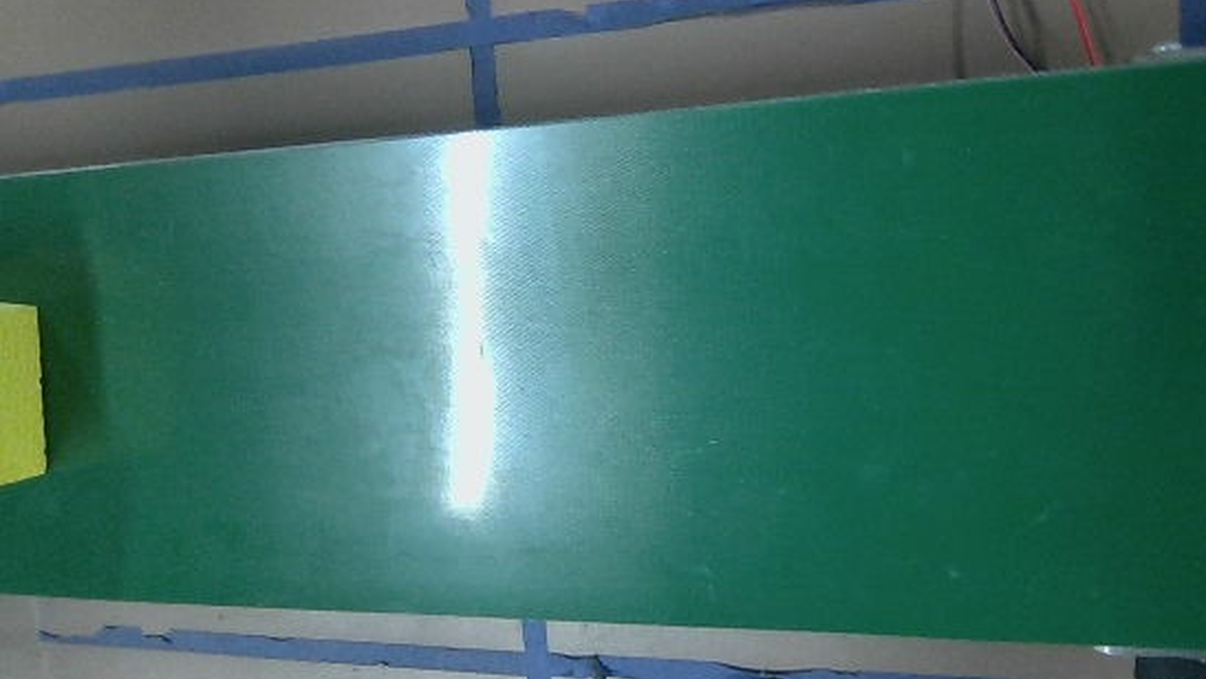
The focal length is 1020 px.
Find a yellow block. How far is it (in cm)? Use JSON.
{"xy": [23, 404], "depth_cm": 34.7}
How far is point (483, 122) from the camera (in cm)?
37.0
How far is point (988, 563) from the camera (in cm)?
27.4
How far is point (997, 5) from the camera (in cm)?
31.2
